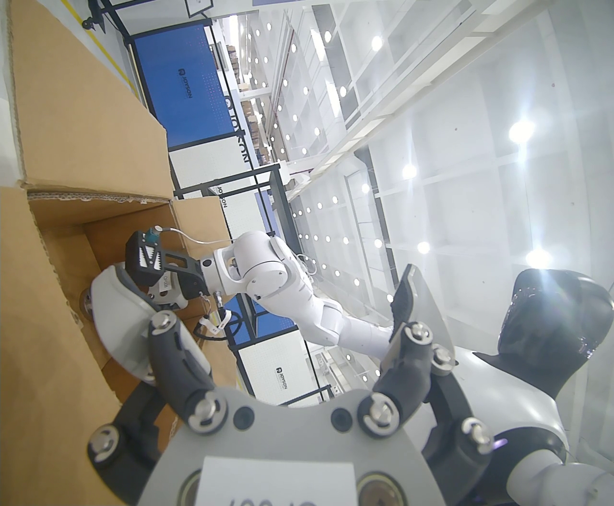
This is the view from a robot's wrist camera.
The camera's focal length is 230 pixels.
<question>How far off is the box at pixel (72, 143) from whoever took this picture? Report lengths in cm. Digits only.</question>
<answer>15.2</answer>
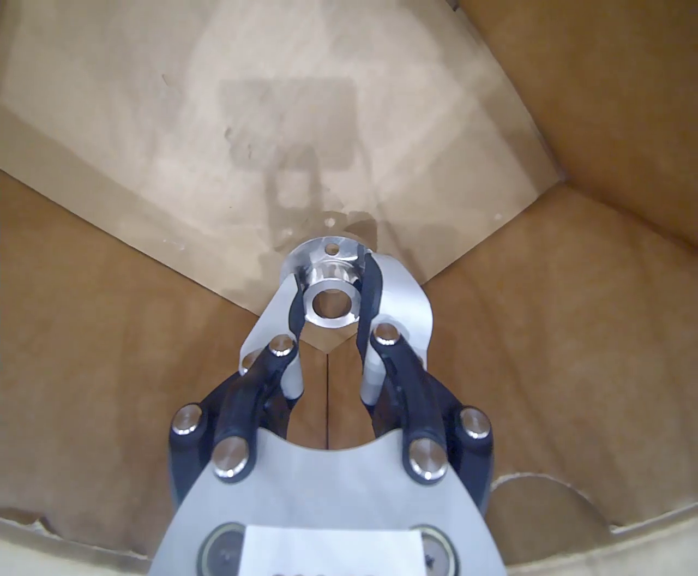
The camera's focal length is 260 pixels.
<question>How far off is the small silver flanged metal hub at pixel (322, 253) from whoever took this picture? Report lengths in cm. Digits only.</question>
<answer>12.7</answer>
